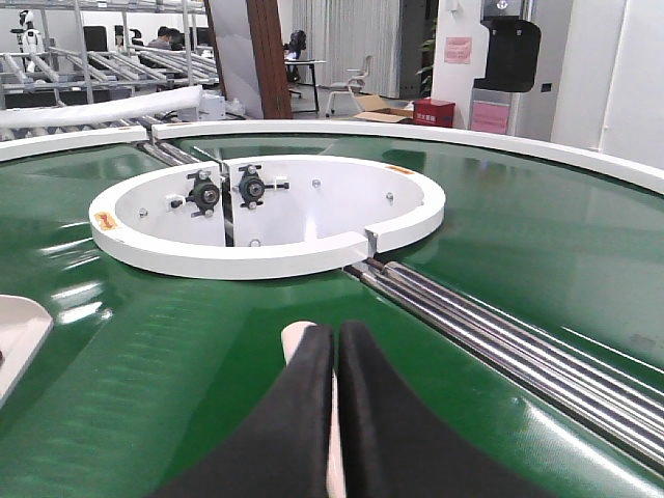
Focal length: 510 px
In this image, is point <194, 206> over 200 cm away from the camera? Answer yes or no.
No
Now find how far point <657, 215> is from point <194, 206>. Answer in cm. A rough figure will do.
93 cm
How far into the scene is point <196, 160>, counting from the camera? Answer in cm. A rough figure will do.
137 cm
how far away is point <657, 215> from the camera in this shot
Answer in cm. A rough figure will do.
98 cm
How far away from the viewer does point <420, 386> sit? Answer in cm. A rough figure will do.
50 cm
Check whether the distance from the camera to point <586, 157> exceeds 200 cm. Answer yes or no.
No
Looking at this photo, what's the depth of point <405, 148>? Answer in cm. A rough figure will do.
154 cm
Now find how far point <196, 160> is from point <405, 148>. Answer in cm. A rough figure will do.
61 cm
